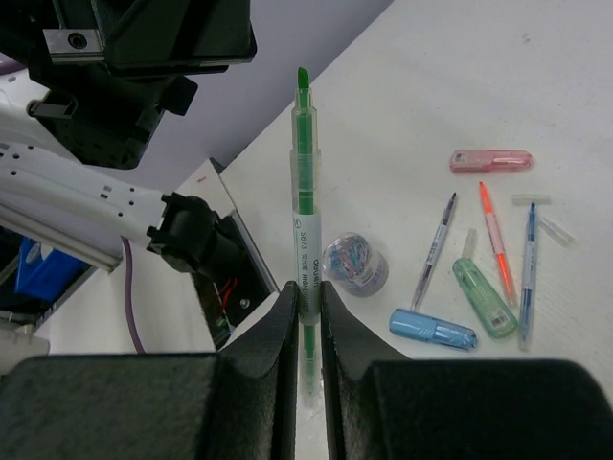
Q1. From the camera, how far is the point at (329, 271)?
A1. 0.415 m.

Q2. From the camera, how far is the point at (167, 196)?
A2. 0.469 m.

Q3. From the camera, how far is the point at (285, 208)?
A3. 0.580 m.

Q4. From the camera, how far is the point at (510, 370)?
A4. 0.033 m.

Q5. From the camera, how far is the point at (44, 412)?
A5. 0.031 m.

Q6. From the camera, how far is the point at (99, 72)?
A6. 0.234 m.

